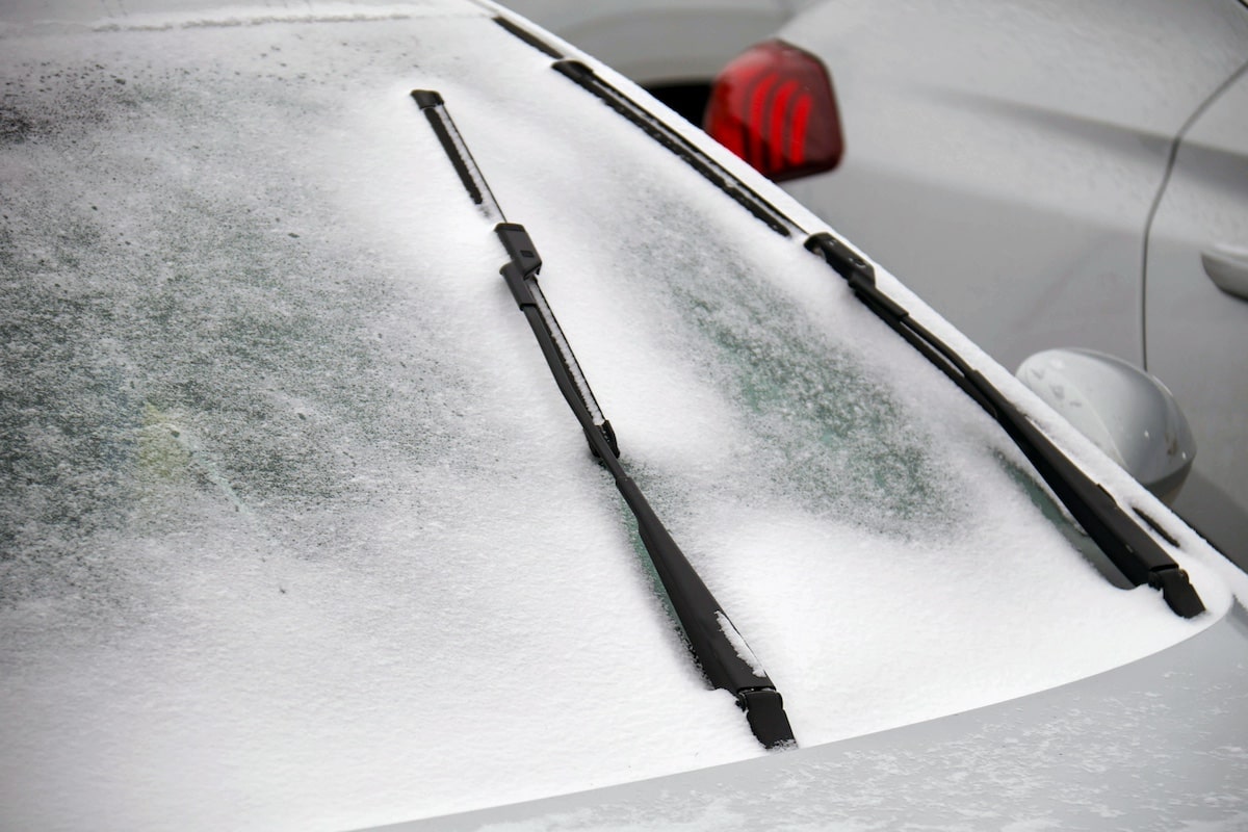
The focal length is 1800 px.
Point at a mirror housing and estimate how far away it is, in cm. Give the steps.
Location: (1117, 413)
Edge pixels: (1038, 352), (1190, 469)
Span in the image = √((1190 - 1038)² + (469 - 352)²) = 192 px
True span ≈ 17.9 cm
Depth = focal length × true span / span in the image = 1800 × 17.9 / 192 = 167.8 cm
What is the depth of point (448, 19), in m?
1.904
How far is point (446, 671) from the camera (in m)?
1.255
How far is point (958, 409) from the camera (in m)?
1.597
